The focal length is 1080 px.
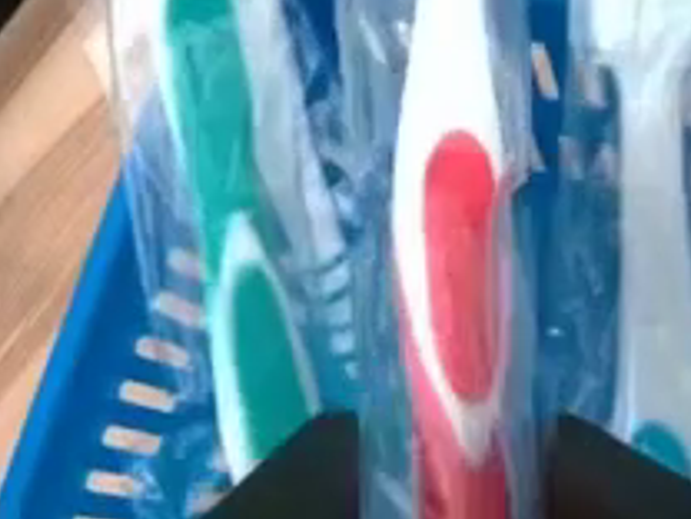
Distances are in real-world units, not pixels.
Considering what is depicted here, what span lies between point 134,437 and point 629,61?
8.9cm

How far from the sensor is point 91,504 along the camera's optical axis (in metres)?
0.15

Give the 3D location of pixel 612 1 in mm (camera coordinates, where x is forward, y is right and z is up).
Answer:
(108, 27, 26)

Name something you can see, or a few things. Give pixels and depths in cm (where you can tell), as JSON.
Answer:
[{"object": "green toothbrush", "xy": [220, 241]}, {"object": "wrapped red-and-white toothbrush", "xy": [446, 171]}, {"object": "blue-white toothbrush", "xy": [662, 141], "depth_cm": 10.8}]

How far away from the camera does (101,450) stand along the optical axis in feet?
0.50

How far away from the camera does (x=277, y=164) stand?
0.12m

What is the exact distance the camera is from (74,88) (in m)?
0.24

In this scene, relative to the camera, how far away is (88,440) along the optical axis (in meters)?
0.15

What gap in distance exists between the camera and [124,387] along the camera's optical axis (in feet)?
0.51

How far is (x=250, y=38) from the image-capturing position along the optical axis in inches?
4.95

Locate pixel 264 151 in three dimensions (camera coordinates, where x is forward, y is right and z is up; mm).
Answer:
(124, -9, 12)

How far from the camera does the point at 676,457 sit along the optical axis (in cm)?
10.7
